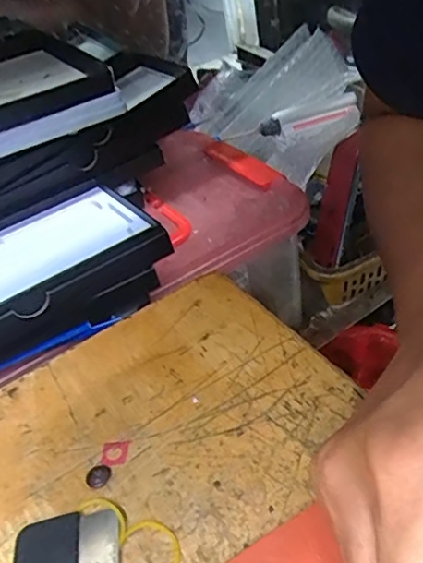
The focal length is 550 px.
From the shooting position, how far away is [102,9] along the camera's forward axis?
0.45 metres

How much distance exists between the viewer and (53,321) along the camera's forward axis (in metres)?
0.32

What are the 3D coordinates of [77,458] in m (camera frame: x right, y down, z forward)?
(-0.059, 0.079, 0.246)

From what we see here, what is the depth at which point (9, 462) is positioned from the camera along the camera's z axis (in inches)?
9.94

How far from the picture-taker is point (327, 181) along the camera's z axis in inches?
22.38

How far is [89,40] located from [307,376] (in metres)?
0.35

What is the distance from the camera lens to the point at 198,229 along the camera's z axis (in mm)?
422

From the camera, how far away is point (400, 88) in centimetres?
32.1

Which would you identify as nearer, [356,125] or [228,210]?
[228,210]

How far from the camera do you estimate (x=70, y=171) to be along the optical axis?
392 millimetres

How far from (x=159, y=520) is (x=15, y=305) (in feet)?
0.46

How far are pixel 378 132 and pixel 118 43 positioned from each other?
0.24 metres

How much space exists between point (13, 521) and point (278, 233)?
0.25 m

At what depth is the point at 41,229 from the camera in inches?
14.79

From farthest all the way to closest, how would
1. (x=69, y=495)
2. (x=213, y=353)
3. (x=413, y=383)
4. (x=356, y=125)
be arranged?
(x=356, y=125) > (x=213, y=353) > (x=69, y=495) > (x=413, y=383)

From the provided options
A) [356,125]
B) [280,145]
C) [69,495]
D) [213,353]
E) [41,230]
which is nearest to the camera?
[69,495]

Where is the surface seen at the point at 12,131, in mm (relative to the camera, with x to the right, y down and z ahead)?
(-120, -90, 353)

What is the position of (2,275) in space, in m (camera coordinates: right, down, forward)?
(-0.129, -0.003, 0.359)

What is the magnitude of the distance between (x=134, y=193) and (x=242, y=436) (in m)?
0.25

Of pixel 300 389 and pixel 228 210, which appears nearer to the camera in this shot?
pixel 300 389

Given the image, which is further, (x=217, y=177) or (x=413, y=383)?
(x=217, y=177)

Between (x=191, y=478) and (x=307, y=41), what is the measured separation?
1.544 feet

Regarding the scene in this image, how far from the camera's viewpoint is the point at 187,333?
29.3 cm
